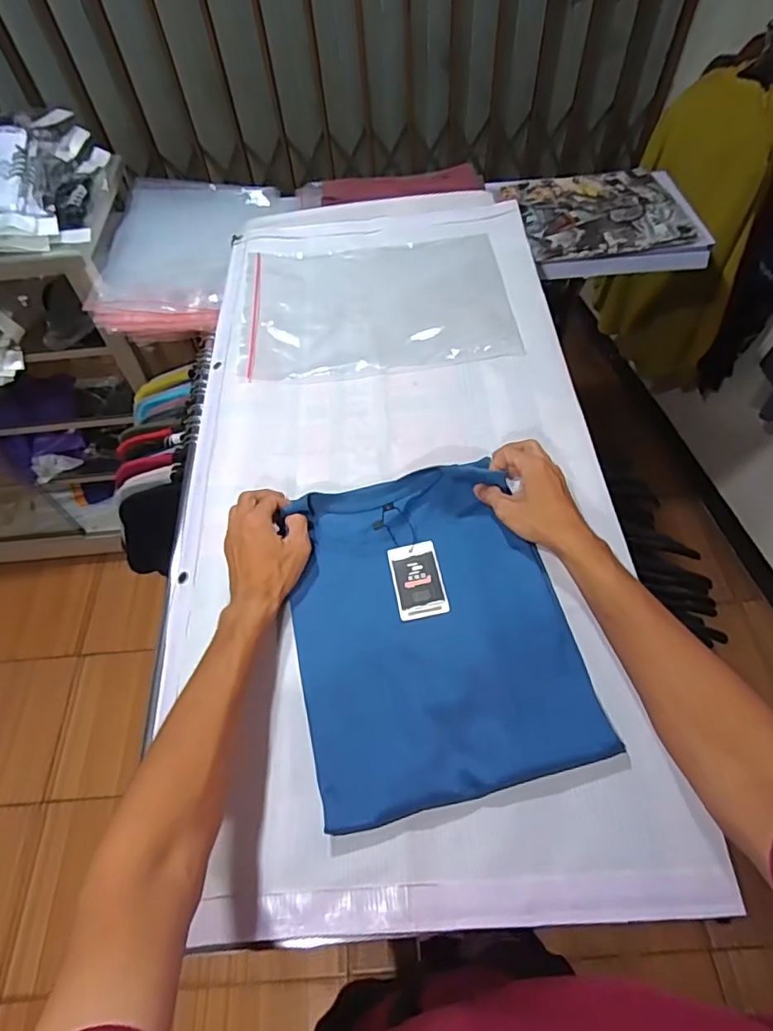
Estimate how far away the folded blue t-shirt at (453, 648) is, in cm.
54.1
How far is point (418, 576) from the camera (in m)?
0.571
